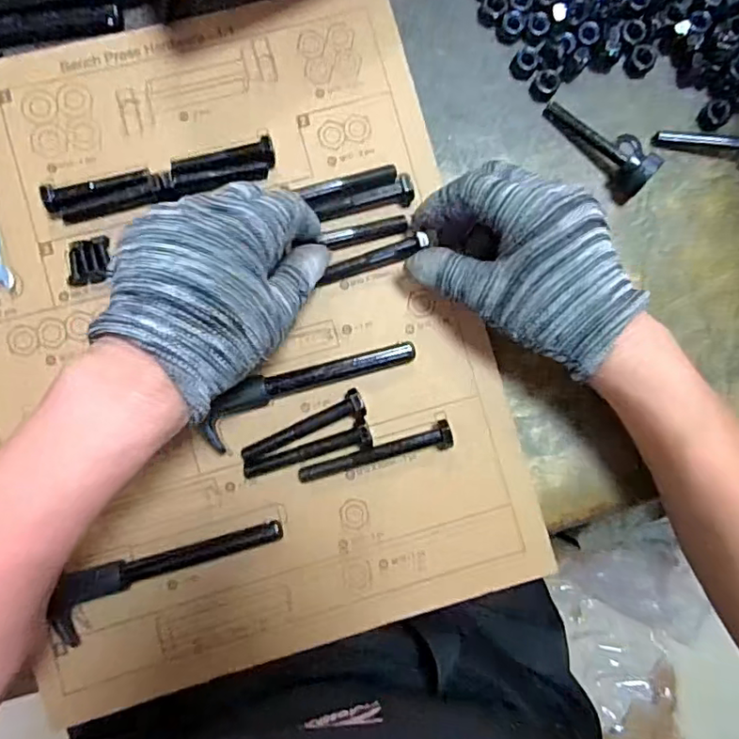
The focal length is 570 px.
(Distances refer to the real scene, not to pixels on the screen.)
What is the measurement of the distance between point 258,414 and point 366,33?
24.3 centimetres

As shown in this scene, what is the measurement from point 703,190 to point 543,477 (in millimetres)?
212

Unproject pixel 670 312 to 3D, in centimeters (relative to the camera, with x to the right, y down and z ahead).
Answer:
(19.0, -3.6, 36.2)

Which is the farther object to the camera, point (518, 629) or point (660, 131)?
point (518, 629)

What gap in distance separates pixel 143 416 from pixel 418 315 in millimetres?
172

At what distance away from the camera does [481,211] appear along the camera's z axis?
0.963ft

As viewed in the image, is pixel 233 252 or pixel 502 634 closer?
pixel 233 252

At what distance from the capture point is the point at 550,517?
1.158 feet

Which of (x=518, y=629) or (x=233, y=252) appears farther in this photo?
(x=518, y=629)

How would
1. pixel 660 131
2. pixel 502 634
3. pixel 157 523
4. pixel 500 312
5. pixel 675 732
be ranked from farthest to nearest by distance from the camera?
pixel 675 732, pixel 502 634, pixel 660 131, pixel 157 523, pixel 500 312

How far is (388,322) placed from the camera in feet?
1.140

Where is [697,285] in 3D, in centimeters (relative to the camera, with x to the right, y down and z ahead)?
(20.8, -5.3, 36.3)

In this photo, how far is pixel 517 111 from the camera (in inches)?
14.30

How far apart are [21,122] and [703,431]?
415 millimetres

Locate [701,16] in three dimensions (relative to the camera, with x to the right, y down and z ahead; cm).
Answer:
(20.9, -22.2, 36.0)

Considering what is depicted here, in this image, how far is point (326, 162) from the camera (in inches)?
13.82

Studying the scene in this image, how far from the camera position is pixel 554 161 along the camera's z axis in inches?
14.31

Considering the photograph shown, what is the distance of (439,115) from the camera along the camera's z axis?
35.9cm

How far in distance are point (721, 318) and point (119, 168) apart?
382 millimetres

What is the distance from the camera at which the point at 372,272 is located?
348mm

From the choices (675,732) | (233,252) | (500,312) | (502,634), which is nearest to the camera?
(233,252)

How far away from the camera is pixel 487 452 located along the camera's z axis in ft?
1.122

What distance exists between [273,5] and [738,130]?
0.307 metres
